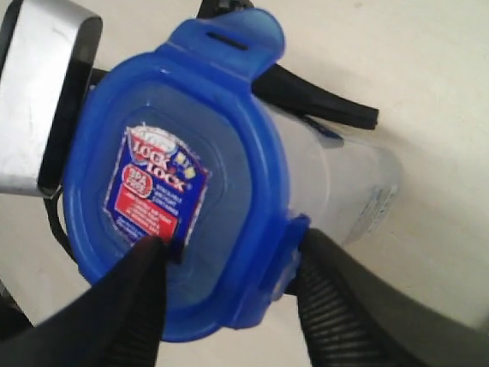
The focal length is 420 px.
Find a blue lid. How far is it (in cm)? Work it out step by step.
Position in the image: (177, 159)
Edges: (163, 44), (201, 336)
Span in pixels = sqrt((201 - 163)^2 + (336 - 44)^2) = 294 px
Actual span: about 7.7 cm
Distance = focal length * actual span / span in pixels = 420 * 7.7 / 294 = 11.0 cm
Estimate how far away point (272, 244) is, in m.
0.100
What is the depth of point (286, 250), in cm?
10.5
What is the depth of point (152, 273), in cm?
9.7
